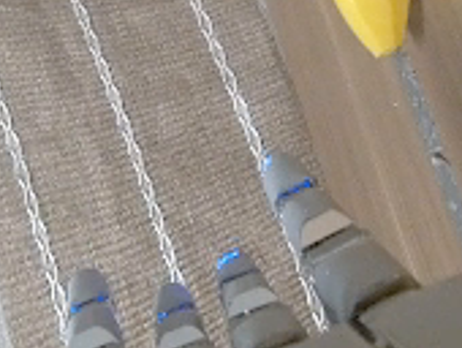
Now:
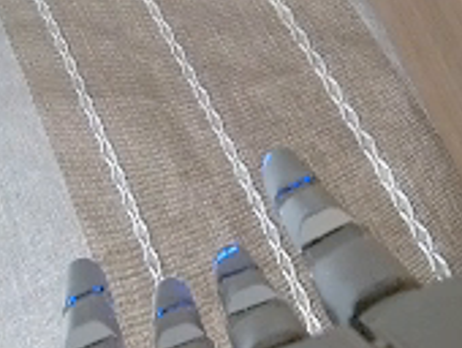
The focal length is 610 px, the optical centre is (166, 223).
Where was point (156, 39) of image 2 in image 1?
out of view
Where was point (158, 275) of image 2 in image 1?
[27, 187]
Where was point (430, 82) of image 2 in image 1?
[286, 31]
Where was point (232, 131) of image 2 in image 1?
[108, 54]
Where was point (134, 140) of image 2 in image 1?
[11, 51]
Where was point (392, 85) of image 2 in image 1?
[258, 27]
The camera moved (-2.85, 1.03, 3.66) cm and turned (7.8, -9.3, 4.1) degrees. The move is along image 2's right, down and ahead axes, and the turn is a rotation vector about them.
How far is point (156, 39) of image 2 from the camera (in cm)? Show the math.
Same point in image 1: out of view, so can't triangulate
Depth by eye ≈ 62.8 cm
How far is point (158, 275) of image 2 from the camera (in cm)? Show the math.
Same point in image 1: (27, 187)
Lens distortion: small
Corrected for the turn = (27, 187) rotated by (-7.8, 9.3, -4.1) degrees = (129, 276)
Parallax in x = 129 − 158 = -29 px
Pixels from centre = 129 − 166 = -37 px
Depth = (focal length × move right − pixels from centre × move ahead) / parallax = (610 × (-2.85) − (-37) × 3.66) / (-29) = (-1738.5 − (-135.42)) / (-29) = -1603.08 / (-29) = 55.3 cm
